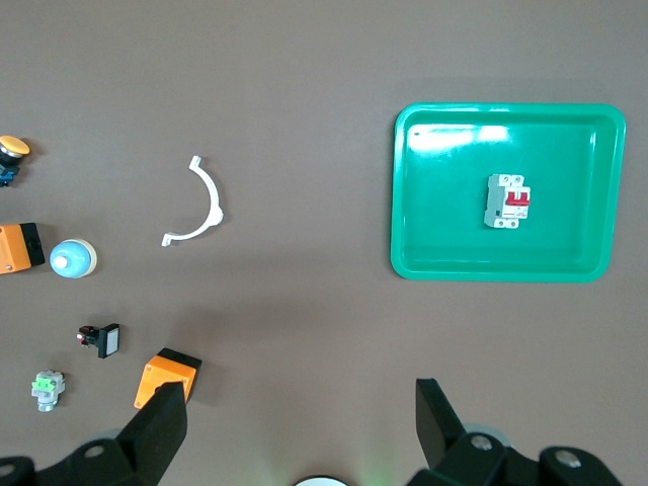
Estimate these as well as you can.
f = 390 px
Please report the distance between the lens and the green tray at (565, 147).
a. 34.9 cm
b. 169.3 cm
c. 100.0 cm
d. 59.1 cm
d.
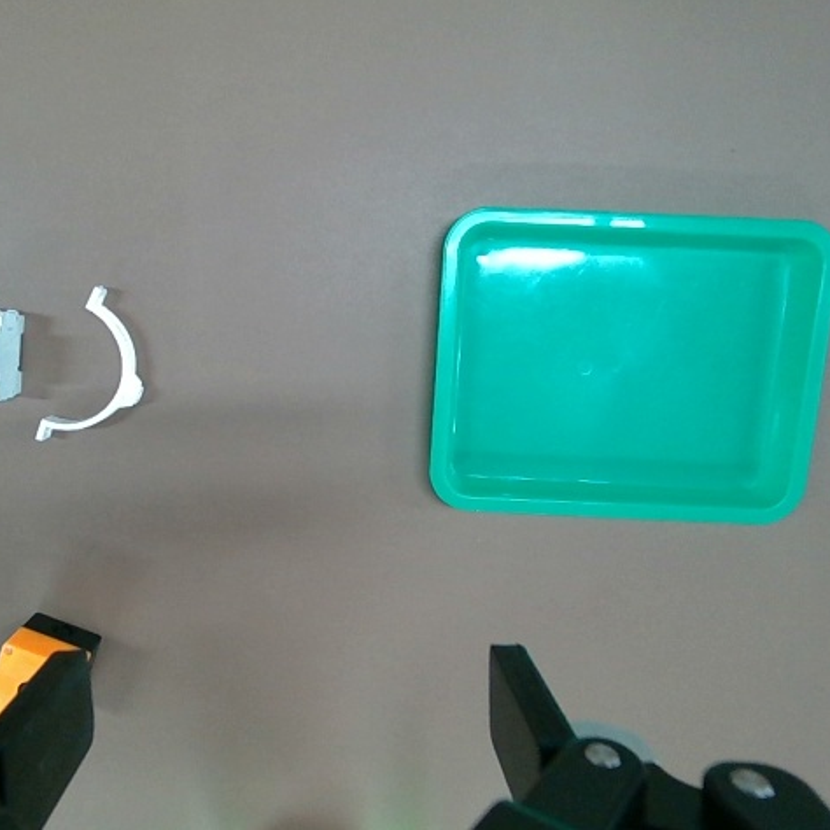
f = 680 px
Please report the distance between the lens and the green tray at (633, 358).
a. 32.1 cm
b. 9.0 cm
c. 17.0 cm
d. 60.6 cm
d.
